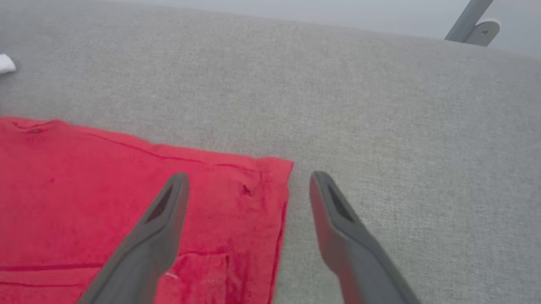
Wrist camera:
Question: Please report the distance between the lens and pixel column 489, row 197.
1: 0.249 metres 2: 0.497 metres
Answer: 1

Question: Pixel column 102, row 140 nearer to the lens than pixel column 401, row 11?
1: No 2: Yes
Answer: 2

Question: Which one's nearer, pixel column 390, row 99 or pixel column 361, row 289?
1: pixel column 361, row 289 2: pixel column 390, row 99
Answer: 1

